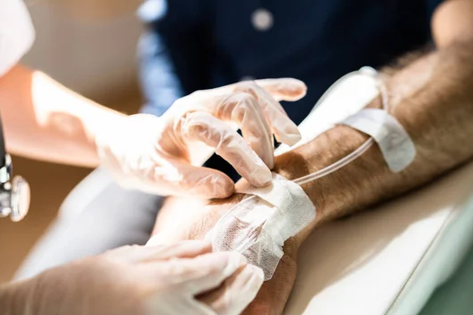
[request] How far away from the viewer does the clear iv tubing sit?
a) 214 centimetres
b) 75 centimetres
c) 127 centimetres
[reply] b) 75 centimetres
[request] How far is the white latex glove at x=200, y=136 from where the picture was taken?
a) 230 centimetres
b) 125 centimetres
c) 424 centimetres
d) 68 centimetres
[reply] d) 68 centimetres
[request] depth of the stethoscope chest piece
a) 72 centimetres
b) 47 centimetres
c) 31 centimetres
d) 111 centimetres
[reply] a) 72 centimetres
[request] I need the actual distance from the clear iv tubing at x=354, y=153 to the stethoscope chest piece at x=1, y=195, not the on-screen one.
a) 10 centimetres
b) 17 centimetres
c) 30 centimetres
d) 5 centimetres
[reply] c) 30 centimetres
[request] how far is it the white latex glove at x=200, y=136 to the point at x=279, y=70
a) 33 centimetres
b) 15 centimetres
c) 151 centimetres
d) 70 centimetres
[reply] a) 33 centimetres
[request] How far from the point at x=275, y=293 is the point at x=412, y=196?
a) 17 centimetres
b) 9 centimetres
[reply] a) 17 centimetres
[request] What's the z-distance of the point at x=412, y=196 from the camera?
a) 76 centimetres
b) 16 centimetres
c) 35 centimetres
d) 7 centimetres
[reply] a) 76 centimetres
